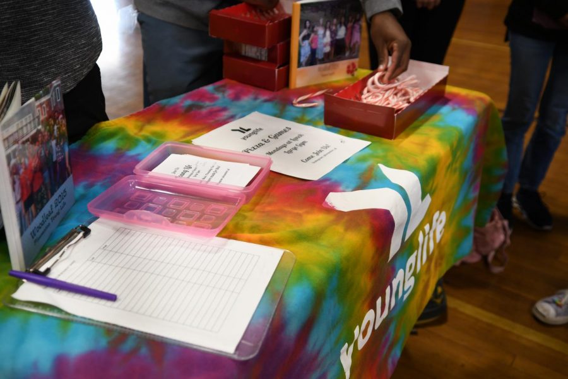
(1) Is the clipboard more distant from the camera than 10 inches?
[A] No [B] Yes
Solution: B
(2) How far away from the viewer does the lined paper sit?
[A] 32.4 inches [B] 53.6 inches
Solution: A
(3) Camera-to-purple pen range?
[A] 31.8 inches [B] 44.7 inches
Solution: A
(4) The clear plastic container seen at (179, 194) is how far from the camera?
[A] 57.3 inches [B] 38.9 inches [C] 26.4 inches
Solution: B
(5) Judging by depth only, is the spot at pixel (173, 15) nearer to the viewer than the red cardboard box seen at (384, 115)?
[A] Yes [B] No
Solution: B
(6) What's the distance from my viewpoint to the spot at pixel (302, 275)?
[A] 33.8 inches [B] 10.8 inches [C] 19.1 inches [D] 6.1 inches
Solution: A
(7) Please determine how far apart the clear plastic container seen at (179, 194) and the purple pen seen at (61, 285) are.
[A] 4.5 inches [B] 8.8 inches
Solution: B
